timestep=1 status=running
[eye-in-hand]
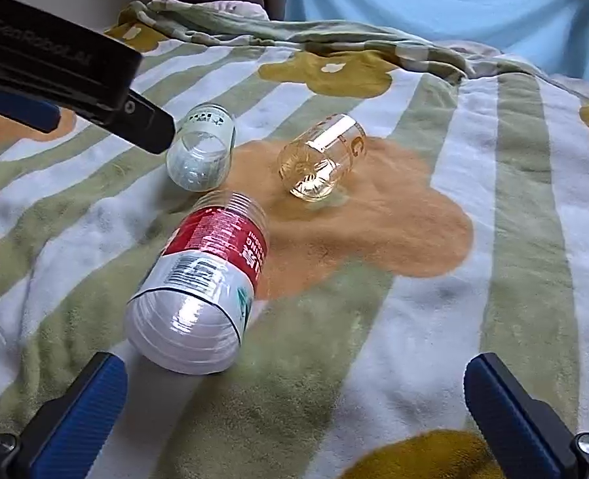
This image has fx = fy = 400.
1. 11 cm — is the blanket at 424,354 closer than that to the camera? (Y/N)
N
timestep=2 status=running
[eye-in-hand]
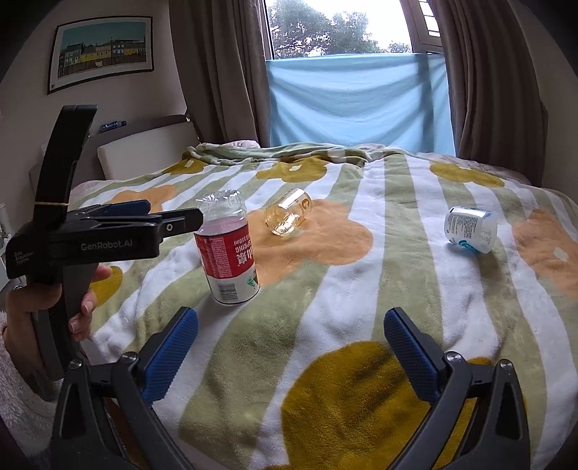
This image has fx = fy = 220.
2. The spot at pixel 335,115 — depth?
100.2 cm
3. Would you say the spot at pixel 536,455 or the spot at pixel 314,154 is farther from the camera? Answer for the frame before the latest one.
the spot at pixel 314,154
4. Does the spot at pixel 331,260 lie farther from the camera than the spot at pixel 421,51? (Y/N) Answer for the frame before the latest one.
N
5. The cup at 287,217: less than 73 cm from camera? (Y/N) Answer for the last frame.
Y
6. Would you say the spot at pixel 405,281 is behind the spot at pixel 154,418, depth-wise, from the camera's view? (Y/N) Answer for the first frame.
Y
